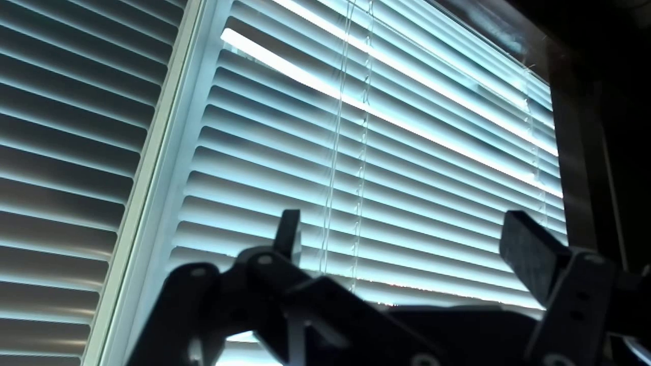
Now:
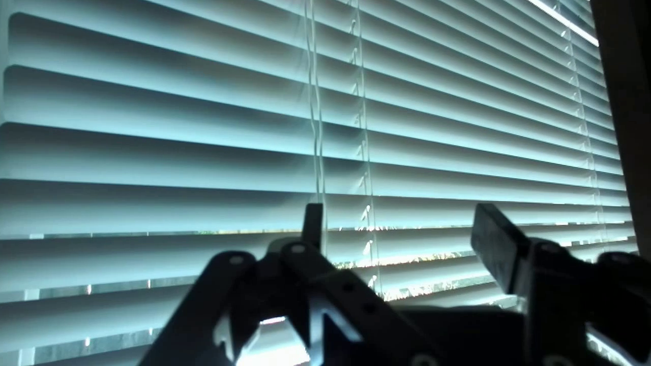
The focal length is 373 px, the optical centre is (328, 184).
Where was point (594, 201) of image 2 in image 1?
hidden
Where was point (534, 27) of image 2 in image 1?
[507, 192]
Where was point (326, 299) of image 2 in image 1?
on the gripper
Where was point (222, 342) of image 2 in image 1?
on the gripper
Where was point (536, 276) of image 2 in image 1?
on the gripper
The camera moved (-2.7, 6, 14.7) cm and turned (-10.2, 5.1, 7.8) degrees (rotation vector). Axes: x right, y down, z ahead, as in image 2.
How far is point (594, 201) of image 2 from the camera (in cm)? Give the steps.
In image 1: hidden, so can't triangulate
Estimated depth ≈ 48.0 cm
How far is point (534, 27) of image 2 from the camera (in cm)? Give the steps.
In image 1: (507, 192)
Lens distortion: small
Without the rotation = (507, 192) rotated by (10.2, -5.1, -7.8) degrees = (465, 104)
Shift in y = 104 - 27 = 77 px
Pixels from centre = 104 - 184 = -80 px
Depth = (focal length · move down - pixels from centre · move ahead) / shift = (373 · 6 - (-80) · 14.7) / 77 = (2238 - (-1176)) / 77 = 3414 / 77 = 44.3 cm
